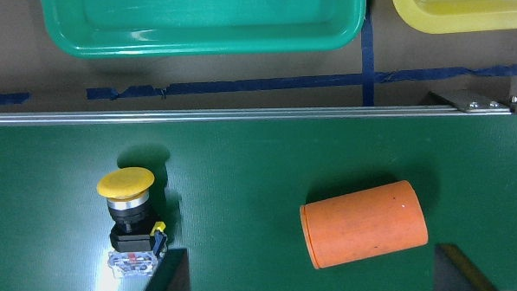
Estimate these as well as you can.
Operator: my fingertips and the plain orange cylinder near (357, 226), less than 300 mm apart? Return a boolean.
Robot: true
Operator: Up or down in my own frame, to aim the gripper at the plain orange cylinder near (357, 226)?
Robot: down
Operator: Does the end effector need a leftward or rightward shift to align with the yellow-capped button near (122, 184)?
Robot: left
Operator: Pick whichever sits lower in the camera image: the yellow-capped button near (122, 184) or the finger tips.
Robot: the finger tips
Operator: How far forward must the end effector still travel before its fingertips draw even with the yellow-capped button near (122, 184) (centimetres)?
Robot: 12.4
